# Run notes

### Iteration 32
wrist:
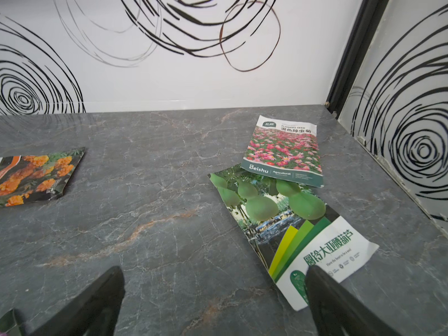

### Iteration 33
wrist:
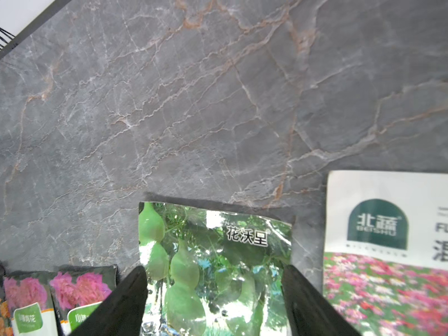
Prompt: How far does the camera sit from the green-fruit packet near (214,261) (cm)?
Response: 13.6 centimetres

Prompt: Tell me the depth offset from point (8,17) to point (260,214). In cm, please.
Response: -8.0 centimetres

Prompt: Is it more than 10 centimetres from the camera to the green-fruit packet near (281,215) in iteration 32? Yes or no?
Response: yes

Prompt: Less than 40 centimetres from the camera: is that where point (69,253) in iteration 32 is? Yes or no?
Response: yes

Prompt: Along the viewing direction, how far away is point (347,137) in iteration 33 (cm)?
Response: 10.5 centimetres

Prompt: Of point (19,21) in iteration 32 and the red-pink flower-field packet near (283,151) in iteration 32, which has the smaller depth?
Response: the red-pink flower-field packet near (283,151) in iteration 32

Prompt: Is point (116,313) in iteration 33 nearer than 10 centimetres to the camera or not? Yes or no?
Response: yes

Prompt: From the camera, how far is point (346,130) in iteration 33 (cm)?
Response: 10.5 centimetres

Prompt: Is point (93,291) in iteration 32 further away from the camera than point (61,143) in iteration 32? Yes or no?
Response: no

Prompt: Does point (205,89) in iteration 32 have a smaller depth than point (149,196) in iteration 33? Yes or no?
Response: no

